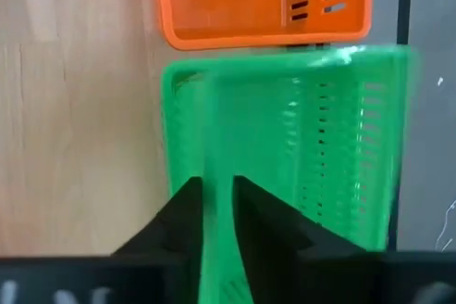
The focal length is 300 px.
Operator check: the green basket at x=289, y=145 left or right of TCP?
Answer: Right.
